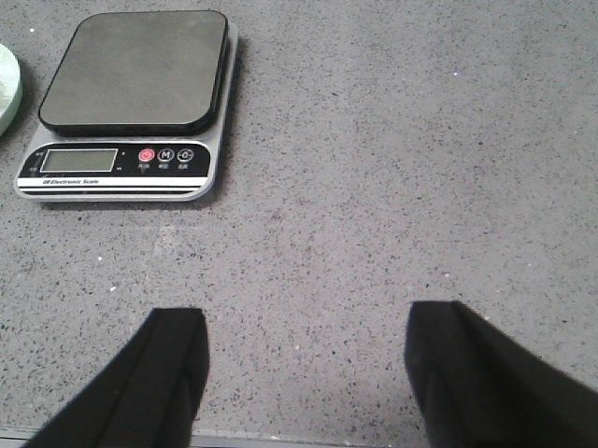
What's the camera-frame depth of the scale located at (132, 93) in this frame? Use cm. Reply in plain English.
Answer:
The scale located at (132, 93) sits about 36.3 cm away.
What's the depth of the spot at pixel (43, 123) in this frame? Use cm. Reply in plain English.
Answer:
The spot at pixel (43, 123) sits about 35.2 cm away.
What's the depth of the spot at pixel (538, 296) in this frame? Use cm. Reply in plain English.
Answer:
The spot at pixel (538, 296) sits about 28.9 cm away.
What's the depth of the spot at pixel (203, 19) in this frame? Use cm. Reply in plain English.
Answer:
The spot at pixel (203, 19) sits about 41.0 cm away.
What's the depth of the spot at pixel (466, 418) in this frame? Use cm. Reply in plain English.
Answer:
The spot at pixel (466, 418) sits about 7.4 cm away.
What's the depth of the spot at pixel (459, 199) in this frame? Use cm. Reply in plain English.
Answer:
The spot at pixel (459, 199) sits about 33.3 cm away.
